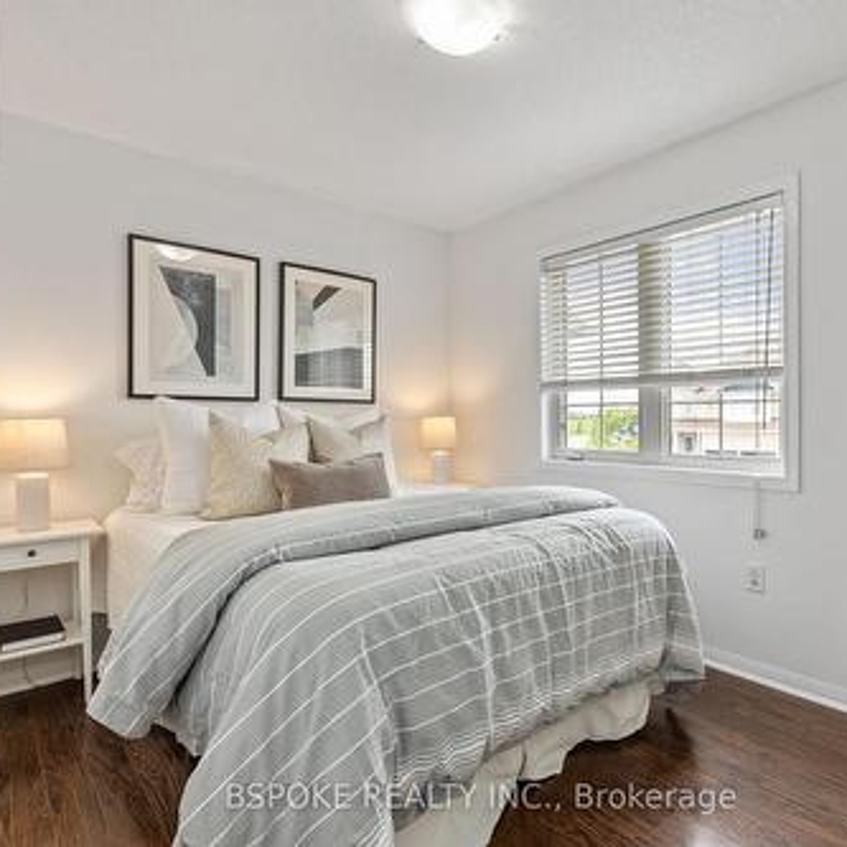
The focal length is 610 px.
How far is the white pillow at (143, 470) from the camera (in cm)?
272.1
